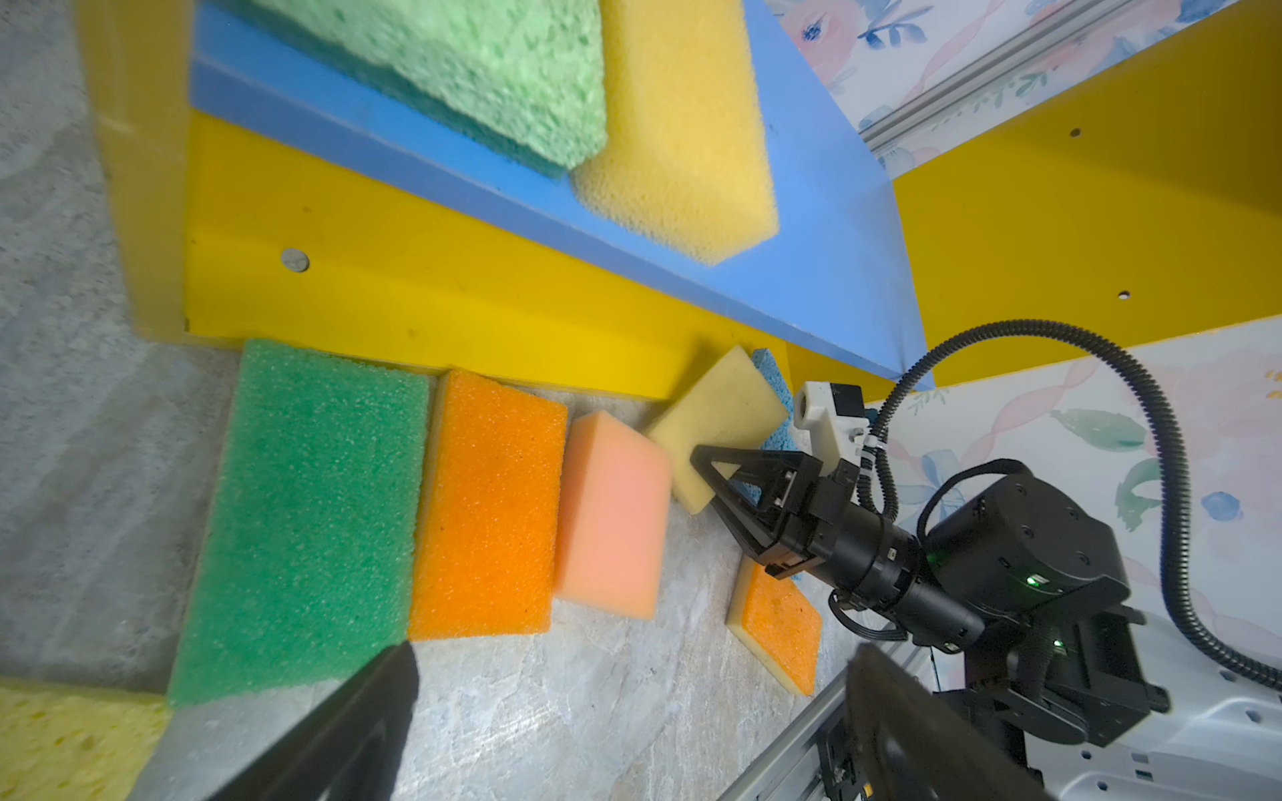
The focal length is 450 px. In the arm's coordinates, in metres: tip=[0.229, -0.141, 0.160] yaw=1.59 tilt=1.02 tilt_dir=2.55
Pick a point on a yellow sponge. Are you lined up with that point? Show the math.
Yellow sponge: pixel (678, 181)
Where the gripper would land if lowered straight down: (405, 621)
Offset right in the picture ≈ 0.009 m
Offset up in the picture ≈ 0.116 m
Picture right, in the arm's axes = (cos(yaw), sin(yaw)) = (cos(1.59), sin(1.59)) = (-0.019, 1.000)
Picture up, in the arm's axes = (-sin(yaw), cos(yaw)) = (-1.000, -0.019)
Move = offset right × picture right + offset up × picture up = 0.009 × (-0.019, 1.000) + 0.116 × (-1.000, -0.019) = (-0.116, 0.007) m
Goal = tip + move = (0.229, -0.141) + (-0.116, 0.007) = (0.113, -0.134) m
Length of the move = √((-0.116)² + 0.007²) = 0.116 m
Lined up (within 0.02 m)? 0.116 ≥ 0.02, so no
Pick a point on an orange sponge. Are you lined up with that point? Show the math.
Orange sponge: pixel (496, 438)
Where the gripper would land if lowered straight down: (405, 621)
Offset right in the picture ≈ 0.033 m
Offset up in the picture ≈ 0.078 m
Picture right, in the arm's axes = (cos(yaw), sin(yaw)) = (cos(1.59), sin(1.59)) = (-0.019, 1.000)
Picture up, in the arm's axes = (-sin(yaw), cos(yaw)) = (-1.000, -0.019)
Move = offset right × picture right + offset up × picture up = 0.033 × (-0.019, 1.000) + 0.078 × (-1.000, -0.019) = (-0.079, 0.032) m
Goal = tip + move = (0.229, -0.141) + (-0.079, 0.032) = (0.150, -0.109) m
Length of the move = √((-0.079)² + 0.032²) = 0.085 m
Lined up (within 0.02 m)? 0.085 ≥ 0.02, so no
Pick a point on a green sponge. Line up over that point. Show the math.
Green sponge: pixel (300, 596)
Where the gripper would land if lowered straight down: (405, 621)
Offset right in the picture ≈ -0.038 m
Offset up in the picture ≈ 0.011 m
Picture right, in the arm's axes = (cos(yaw), sin(yaw)) = (cos(1.59), sin(1.59)) = (-0.019, 1.000)
Picture up, in the arm's axes = (-sin(yaw), cos(yaw)) = (-1.000, -0.019)
Move = offset right × picture right + offset up × picture up = -0.038 × (-0.019, 1.000) + 0.011 × (-1.000, -0.019) = (-0.010, -0.038) m
Goal = tip + move = (0.229, -0.141) + (-0.010, -0.038) = (0.219, -0.179) m
Length of the move = √((-0.010)² + (-0.038)²) = 0.039 m
Lined up before moving (within 0.02 m)? 0.039 ≥ 0.02, so no
